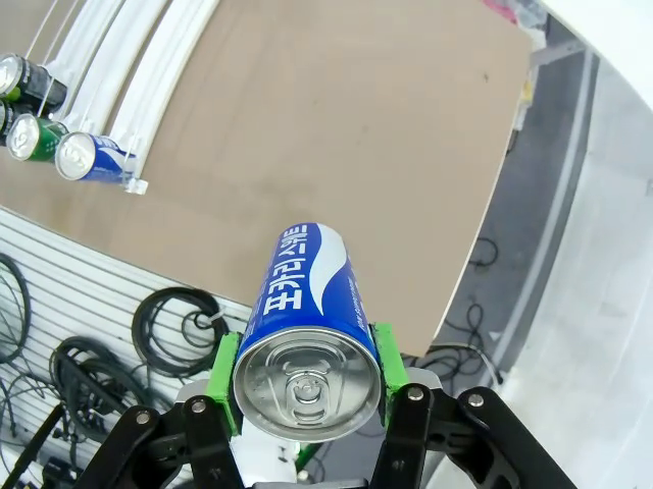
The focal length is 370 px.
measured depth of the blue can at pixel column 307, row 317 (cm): 12.1
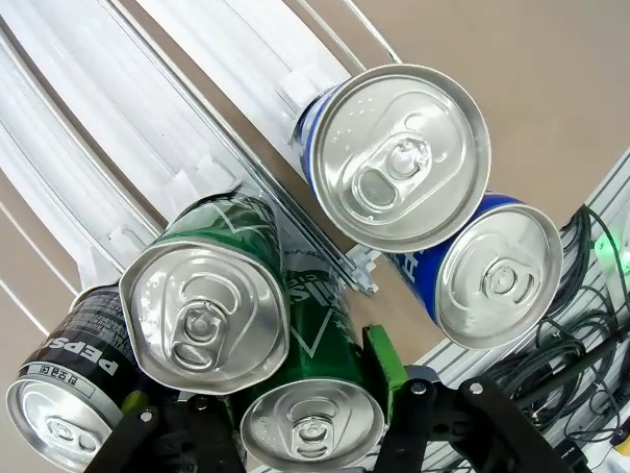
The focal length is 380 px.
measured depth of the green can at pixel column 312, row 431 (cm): 11.8
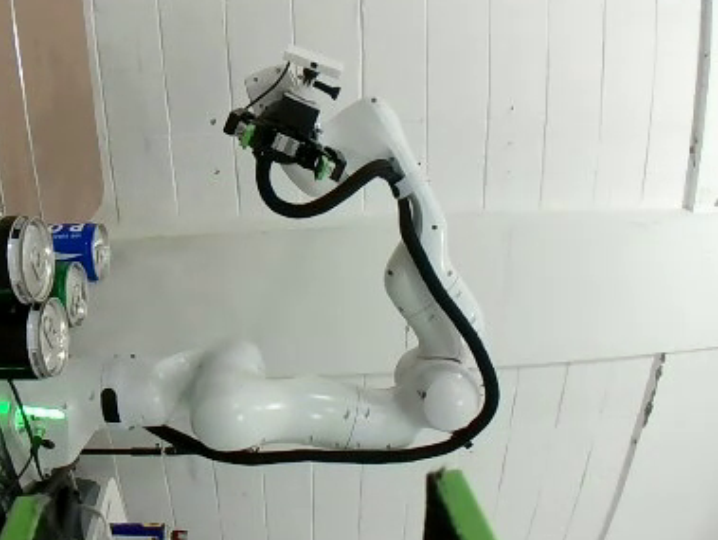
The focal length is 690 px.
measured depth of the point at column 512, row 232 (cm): 216.5
